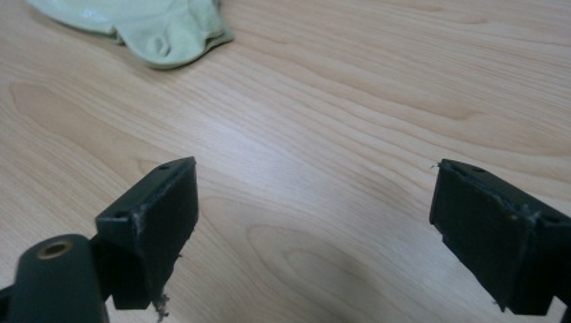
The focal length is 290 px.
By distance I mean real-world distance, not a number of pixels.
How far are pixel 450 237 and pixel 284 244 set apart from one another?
0.239 feet

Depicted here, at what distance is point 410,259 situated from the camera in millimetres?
132

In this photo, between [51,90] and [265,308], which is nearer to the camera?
[265,308]

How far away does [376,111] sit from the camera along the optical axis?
0.588 ft

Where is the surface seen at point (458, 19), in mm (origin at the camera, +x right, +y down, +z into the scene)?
(135, -111, 226)

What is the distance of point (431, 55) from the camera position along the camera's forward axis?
20.5cm

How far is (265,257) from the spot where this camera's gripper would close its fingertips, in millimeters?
47

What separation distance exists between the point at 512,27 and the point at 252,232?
24.3 cm

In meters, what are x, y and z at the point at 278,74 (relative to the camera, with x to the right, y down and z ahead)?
(-0.005, -0.059, 0.199)

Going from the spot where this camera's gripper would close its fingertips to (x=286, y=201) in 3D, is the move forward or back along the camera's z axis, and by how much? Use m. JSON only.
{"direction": "forward", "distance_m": 0.037}

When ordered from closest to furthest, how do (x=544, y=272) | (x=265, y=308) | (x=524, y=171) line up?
(x=544, y=272), (x=265, y=308), (x=524, y=171)

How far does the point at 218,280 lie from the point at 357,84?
143mm

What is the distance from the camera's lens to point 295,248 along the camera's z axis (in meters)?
0.136

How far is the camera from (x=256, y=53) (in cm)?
21.2

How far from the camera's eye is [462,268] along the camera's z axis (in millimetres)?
129

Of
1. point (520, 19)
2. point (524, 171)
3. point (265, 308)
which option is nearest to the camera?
point (265, 308)

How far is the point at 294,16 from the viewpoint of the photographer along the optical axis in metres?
0.234

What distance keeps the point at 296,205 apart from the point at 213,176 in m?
0.048

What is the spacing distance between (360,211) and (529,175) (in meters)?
0.093

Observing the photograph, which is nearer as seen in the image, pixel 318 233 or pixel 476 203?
pixel 476 203

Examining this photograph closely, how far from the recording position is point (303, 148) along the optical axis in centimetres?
16.6

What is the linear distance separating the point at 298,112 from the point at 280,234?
0.077 meters

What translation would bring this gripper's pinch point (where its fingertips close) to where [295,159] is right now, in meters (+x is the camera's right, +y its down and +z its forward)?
(-0.003, -0.007, 0.050)

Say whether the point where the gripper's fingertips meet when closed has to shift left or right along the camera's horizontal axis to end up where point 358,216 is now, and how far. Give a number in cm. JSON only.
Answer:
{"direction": "right", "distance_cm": 2.7}

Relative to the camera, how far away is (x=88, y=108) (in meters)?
0.189

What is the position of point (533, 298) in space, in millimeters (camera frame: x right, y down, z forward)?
(55, 31, 65)

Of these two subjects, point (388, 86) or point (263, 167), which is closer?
point (263, 167)
